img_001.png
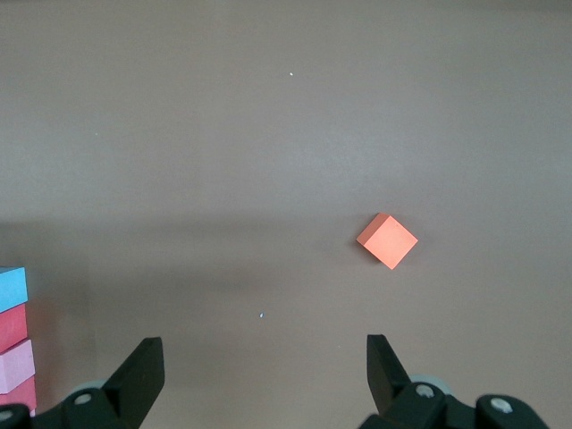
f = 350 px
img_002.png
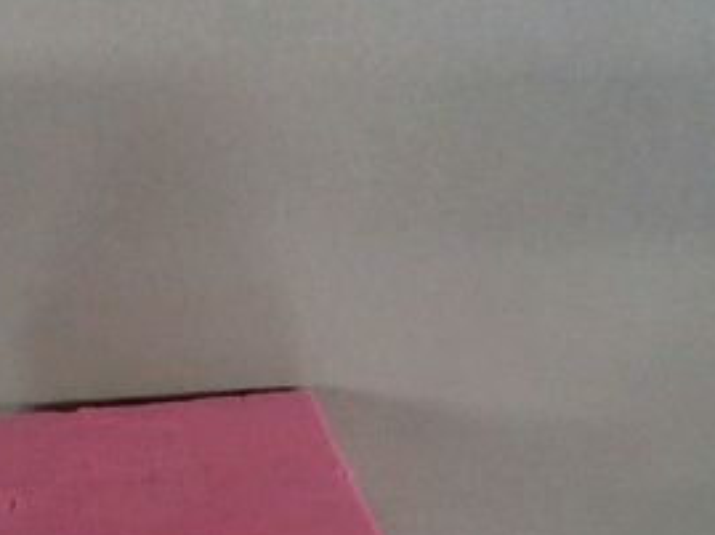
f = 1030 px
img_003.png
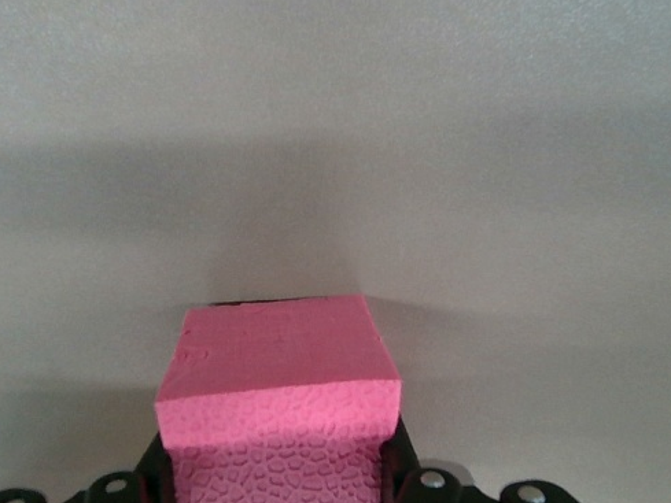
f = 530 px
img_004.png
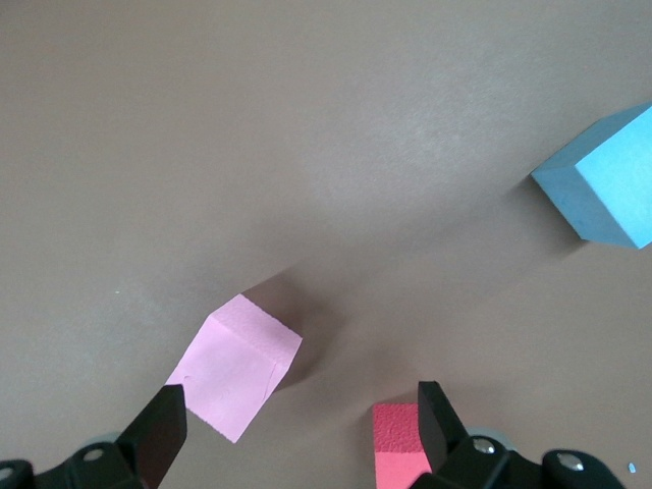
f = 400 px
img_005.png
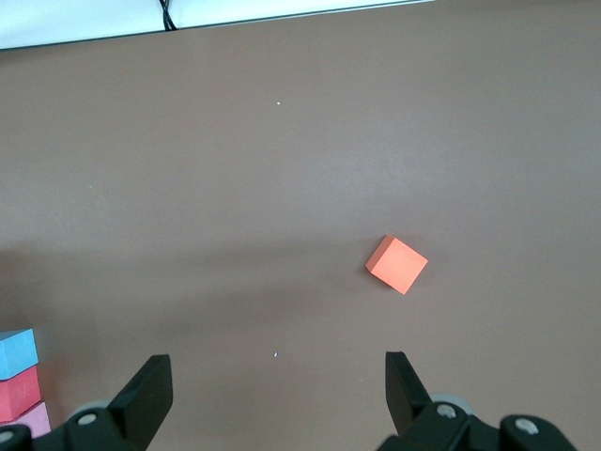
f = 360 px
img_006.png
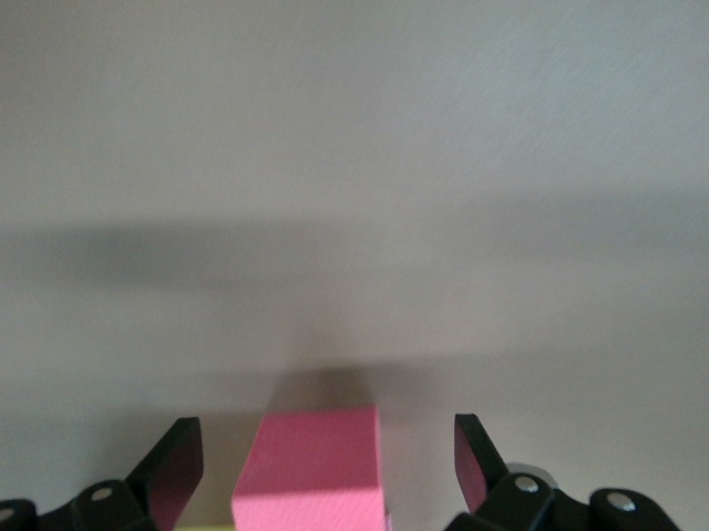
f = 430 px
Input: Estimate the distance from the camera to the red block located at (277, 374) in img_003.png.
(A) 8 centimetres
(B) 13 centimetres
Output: (B) 13 centimetres
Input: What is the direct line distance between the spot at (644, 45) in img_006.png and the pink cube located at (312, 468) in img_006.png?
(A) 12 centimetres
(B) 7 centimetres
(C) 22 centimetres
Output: (C) 22 centimetres
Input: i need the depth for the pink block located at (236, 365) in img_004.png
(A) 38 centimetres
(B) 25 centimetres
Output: (B) 25 centimetres
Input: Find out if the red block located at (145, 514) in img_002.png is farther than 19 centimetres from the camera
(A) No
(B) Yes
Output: (A) No
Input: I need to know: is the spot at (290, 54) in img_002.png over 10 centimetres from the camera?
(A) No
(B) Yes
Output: (B) Yes
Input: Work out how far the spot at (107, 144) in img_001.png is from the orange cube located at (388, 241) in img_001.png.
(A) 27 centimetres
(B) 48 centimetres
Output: (B) 48 centimetres
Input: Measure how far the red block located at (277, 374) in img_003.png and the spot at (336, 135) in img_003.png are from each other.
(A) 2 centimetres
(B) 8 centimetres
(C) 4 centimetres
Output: (B) 8 centimetres
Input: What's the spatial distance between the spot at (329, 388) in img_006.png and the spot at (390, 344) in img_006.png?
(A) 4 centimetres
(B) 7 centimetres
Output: (A) 4 centimetres
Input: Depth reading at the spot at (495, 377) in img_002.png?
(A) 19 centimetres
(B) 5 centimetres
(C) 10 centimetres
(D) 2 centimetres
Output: (A) 19 centimetres
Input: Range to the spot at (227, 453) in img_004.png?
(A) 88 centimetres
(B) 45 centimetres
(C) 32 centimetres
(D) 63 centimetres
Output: (C) 32 centimetres
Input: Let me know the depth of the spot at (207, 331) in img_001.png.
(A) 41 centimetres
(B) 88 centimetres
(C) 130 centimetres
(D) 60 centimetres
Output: (D) 60 centimetres
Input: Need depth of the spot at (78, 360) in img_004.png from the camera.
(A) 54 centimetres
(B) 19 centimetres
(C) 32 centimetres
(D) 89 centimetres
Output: (C) 32 centimetres
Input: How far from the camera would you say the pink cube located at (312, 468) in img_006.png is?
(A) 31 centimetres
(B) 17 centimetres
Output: (B) 17 centimetres
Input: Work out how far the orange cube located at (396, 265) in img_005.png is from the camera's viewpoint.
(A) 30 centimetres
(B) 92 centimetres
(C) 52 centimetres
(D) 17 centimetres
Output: (C) 52 centimetres
